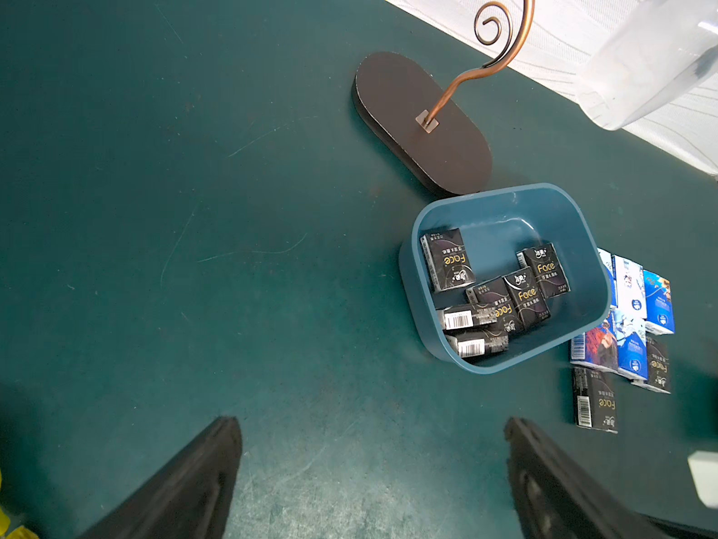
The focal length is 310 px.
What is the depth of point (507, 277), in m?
0.357
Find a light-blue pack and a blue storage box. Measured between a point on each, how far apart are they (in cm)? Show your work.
Light-blue pack: at (658, 294), depth ≈ 42.6 cm
Blue storage box: at (506, 220), depth ≈ 40.0 cm
Offset across the image ≈ 24.2 cm
Depth offset = 42.6 − 40.0 = 2.6 cm
Total distance = √(offset across the image² + depth offset²) = √(24.2² + 2.6²) = 24.3 cm
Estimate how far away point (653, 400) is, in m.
0.408
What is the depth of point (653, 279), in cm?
43.1
